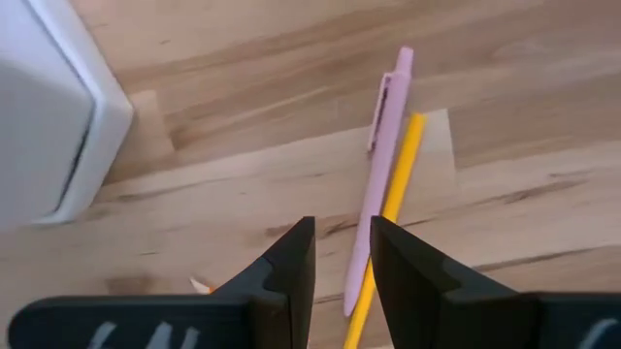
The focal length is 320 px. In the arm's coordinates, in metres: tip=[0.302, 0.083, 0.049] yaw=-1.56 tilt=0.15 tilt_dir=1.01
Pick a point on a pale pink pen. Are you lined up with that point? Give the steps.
Pale pink pen: pixel (384, 160)
Where the gripper would land: (350, 179)
Error right in the image ≈ 0.016 m
Error up in the image ≈ 0.011 m
Image right, in the arm's axes = (cos(yaw), sin(yaw)) = (cos(-1.56), sin(-1.56)) = (0.011, -1.000)
Image up, in the arm's axes = (-sin(yaw), cos(yaw)) = (1.000, 0.011)
Move = error right × image right + error up × image up = 0.016 × (0.011, -1.000) + 0.011 × (1.000, 0.011) = (0.011, -0.016) m
New position = tip + move = (0.302, 0.083) + (0.011, -0.016) = (0.313, 0.067) m
Distance to move = √(0.011² + (-0.016)²) = 0.019 m
Lined up (within 0.02 m)? 0.019 < 0.02, so yes
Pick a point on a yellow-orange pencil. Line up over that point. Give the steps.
Yellow-orange pencil: pixel (393, 208)
Where the gripper would land: (350, 179)
Error right in the image ≈ 0.023 m
Error up in the image ≈ -0.014 m
Image right, in the arm's axes = (cos(yaw), sin(yaw)) = (cos(-1.56), sin(-1.56)) = (0.011, -1.000)
Image up, in the arm's axes = (-sin(yaw), cos(yaw)) = (1.000, 0.011)
Move = error right × image right + error up × image up = 0.023 × (0.011, -1.000) + (-0.014) × (1.000, 0.011) = (-0.014, -0.023) m
New position = tip + move = (0.302, 0.083) + (-0.014, -0.023) = (0.288, 0.060) m
Distance to move = √((-0.014)² + (-0.023)²) = 0.027 m
Lined up already (within 0.02 m)? 0.027 ≥ 0.02, so no
